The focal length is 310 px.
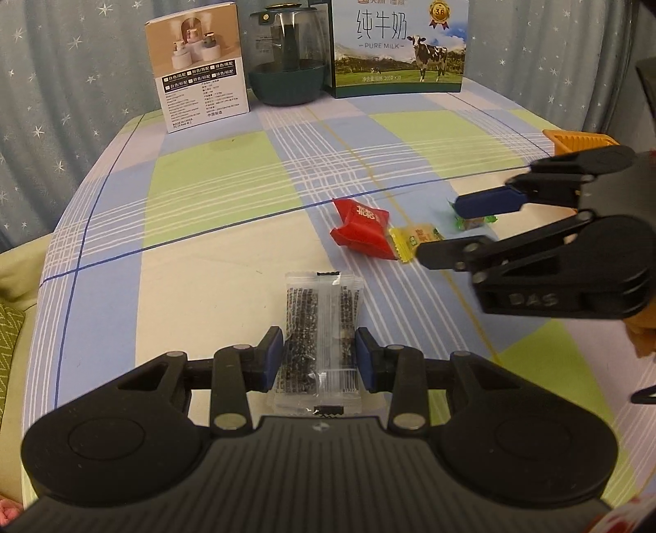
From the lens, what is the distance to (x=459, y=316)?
186 mm

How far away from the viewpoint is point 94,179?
1.087ft

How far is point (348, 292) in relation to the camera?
0.168 meters

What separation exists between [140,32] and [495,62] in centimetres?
92.7

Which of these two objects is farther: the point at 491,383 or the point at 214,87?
the point at 214,87

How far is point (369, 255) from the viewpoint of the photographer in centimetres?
22.5

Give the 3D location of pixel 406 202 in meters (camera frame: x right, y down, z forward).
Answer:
(0.077, -0.051, 0.265)

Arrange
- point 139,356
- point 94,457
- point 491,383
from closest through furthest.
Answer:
1. point 94,457
2. point 491,383
3. point 139,356

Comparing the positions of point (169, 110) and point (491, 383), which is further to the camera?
point (169, 110)

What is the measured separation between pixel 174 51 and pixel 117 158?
0.178m

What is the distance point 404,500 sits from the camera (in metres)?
0.039

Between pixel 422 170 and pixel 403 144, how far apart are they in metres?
0.059

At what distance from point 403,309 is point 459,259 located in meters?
0.052

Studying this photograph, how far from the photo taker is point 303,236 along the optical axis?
0.240 meters

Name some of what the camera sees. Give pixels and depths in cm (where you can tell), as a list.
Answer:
- worktop (204, 254): 23.0 cm
- clear packet (320, 323)

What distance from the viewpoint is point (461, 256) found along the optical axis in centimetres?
16.0

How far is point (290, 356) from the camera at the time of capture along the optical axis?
14.5 cm

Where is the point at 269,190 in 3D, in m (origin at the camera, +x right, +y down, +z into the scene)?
(-0.049, -0.066, 0.283)
